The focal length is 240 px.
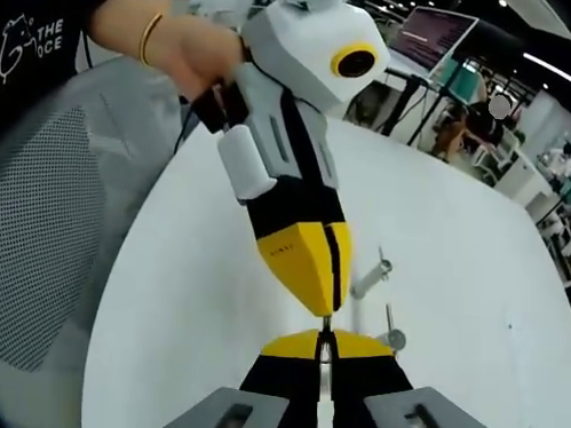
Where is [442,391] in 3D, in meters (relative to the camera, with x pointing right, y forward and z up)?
(0.174, 0.178, -0.207)

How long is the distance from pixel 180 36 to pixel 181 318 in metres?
0.227

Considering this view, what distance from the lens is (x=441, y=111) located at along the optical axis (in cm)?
180.4

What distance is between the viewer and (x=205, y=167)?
327mm

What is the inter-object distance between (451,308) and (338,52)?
0.336m

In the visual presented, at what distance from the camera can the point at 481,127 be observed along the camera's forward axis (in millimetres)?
1617

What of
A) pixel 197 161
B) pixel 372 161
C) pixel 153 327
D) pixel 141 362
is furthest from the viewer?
pixel 372 161

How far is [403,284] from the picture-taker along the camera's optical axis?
0.895ft

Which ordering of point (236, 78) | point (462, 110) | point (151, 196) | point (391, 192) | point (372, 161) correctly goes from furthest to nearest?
point (462, 110) > point (372, 161) > point (391, 192) > point (151, 196) > point (236, 78)

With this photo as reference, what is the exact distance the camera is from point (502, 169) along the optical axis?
238.9 cm

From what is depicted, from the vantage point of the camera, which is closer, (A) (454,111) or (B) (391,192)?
(B) (391,192)

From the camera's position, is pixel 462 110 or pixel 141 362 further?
pixel 462 110

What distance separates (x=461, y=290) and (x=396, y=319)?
0.498ft

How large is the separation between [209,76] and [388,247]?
29.2 centimetres

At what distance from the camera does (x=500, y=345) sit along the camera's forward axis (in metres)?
0.226

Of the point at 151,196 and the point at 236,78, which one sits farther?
the point at 151,196

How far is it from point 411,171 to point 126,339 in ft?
1.852

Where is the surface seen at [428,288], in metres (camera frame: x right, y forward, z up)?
(0.192, 0.276, -0.102)

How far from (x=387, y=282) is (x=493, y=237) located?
38.7cm

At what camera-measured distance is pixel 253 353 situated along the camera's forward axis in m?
0.188

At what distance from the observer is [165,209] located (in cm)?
26.4

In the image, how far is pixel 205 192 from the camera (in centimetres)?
29.6

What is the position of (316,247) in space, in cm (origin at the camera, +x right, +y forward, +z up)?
(1.3, 10.3, -1.5)
